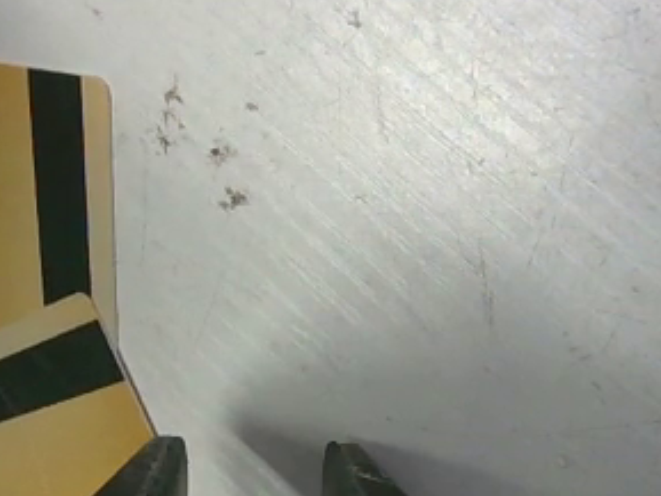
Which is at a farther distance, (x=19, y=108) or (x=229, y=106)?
(x=19, y=108)

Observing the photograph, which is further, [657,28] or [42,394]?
[42,394]

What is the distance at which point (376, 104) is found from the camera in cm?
12.9

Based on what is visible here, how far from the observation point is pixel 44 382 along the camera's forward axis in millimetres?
179

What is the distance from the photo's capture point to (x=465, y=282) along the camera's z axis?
130mm

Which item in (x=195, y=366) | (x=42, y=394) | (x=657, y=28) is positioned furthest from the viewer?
(x=42, y=394)

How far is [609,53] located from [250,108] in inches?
2.08

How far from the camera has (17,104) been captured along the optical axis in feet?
0.536

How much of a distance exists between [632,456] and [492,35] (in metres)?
0.059

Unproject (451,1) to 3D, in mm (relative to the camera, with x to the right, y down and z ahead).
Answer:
(15, -31, 121)

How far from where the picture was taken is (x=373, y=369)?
141 mm

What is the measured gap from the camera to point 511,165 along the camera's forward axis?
0.122 m

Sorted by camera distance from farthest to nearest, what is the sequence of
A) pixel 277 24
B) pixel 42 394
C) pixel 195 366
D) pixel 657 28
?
pixel 42 394
pixel 195 366
pixel 277 24
pixel 657 28

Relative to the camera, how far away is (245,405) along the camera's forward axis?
0.510 ft

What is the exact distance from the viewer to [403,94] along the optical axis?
5.00 inches

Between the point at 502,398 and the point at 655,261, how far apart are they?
30mm

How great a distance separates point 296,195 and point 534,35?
0.042 meters

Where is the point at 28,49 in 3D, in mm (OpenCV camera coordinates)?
(-53, -35, 158)

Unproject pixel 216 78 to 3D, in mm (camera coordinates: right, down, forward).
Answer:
(-18, -26, 141)

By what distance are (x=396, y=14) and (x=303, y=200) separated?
1.21 inches

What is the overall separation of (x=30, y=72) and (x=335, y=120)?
61 millimetres

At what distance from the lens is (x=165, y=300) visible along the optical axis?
15.8 centimetres

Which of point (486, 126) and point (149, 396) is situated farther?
point (149, 396)
